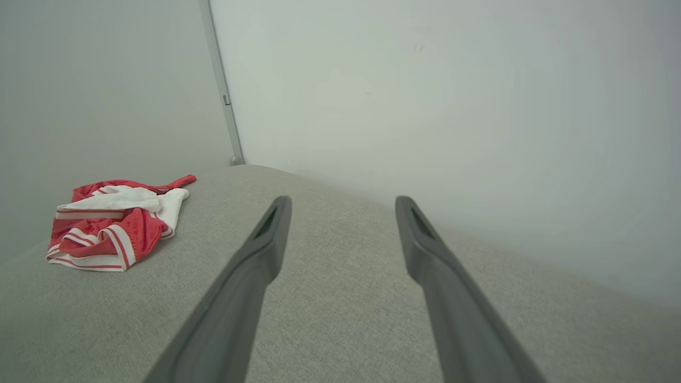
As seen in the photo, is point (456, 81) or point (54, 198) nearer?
point (456, 81)

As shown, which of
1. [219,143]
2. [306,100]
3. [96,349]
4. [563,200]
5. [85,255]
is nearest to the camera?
[96,349]

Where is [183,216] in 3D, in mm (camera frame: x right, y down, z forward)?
(-256, 46, 425)

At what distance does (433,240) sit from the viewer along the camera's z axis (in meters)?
0.083

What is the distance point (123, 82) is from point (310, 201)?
632mm

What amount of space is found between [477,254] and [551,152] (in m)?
0.225

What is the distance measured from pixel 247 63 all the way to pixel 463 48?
61.5 cm

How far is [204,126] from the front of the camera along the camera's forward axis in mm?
863

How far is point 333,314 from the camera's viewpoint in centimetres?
26.0

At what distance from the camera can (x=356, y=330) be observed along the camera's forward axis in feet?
0.804

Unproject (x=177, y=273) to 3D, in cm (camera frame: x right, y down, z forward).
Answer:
(-19.6, 10.4, 31.3)

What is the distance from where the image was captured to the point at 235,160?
99.0 centimetres

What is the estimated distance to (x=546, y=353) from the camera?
0.222 metres

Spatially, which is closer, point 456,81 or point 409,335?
point 409,335

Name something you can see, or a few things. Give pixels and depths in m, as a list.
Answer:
- garment (112, 223): 0.335 m

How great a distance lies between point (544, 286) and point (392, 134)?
0.384 metres

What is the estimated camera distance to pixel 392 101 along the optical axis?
0.548 metres

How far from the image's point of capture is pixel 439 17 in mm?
443
